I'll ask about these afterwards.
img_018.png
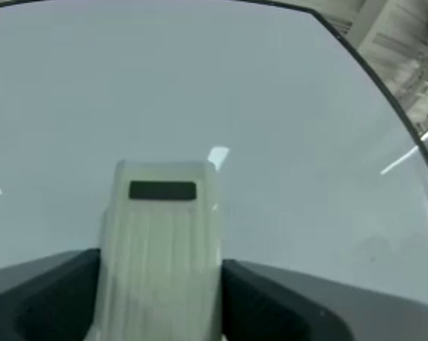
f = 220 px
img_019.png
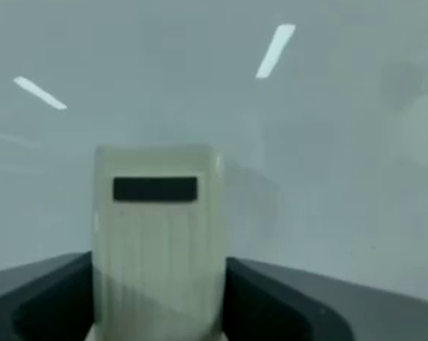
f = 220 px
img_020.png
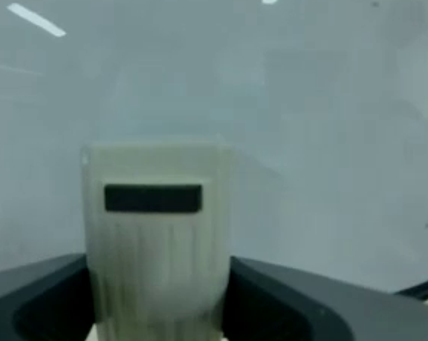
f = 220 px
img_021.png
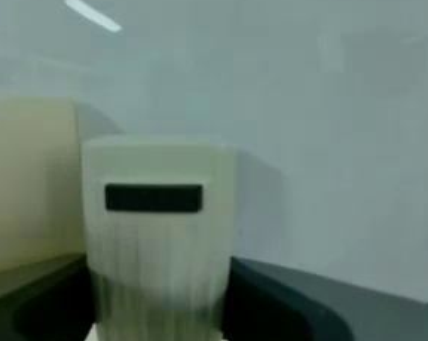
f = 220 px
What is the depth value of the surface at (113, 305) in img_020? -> Approx. 7.5 cm
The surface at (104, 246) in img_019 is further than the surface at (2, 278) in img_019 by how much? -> Approx. 3.4 cm
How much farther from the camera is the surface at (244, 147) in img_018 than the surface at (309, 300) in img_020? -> 11.6 cm
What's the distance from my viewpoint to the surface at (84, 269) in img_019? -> Approx. 8.4 cm
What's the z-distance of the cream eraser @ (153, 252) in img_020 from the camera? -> Approx. 7.5 cm
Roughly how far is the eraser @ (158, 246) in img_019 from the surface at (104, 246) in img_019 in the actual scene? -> Approx. 2.3 cm
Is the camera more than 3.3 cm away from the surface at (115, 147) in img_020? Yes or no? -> Yes
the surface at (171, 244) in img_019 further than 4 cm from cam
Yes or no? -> Yes
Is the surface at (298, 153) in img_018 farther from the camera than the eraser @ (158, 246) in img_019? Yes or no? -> Yes
